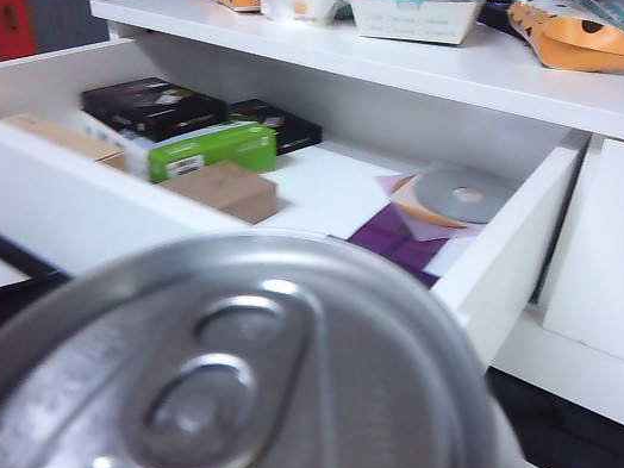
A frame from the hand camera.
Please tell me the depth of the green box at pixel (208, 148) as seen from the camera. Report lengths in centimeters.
About 56.1 centimeters.
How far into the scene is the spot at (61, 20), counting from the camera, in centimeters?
About 129.4 centimeters.
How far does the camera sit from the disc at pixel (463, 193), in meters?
About 0.557 meters.
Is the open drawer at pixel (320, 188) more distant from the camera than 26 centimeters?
Yes.
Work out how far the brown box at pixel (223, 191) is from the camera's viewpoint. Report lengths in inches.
About 20.6 inches.
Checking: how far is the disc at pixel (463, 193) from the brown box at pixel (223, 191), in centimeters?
About 24.4 centimeters.
